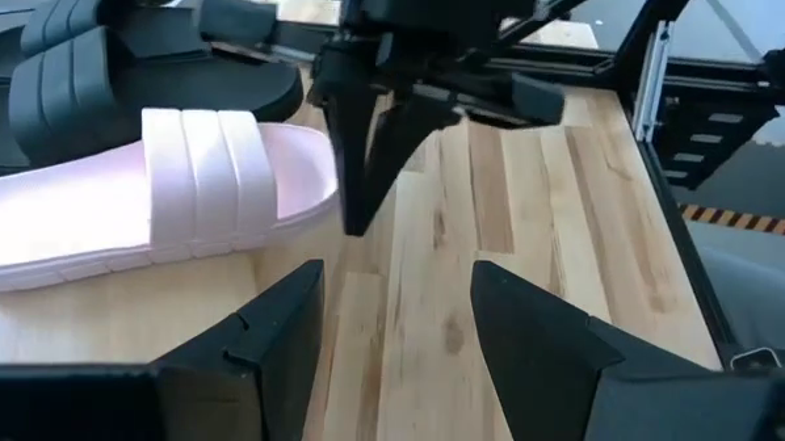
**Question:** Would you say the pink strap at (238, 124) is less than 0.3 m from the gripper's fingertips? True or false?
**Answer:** True

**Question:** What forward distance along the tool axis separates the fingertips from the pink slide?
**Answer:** Roughly 0.134 m.

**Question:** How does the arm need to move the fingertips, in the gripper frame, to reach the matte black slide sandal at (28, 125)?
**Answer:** The fingertips need to go 0.224 m left, 0.014 m up and 0.168 m forward.

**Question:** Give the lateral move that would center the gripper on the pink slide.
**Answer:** About 0.094 m left, I think.

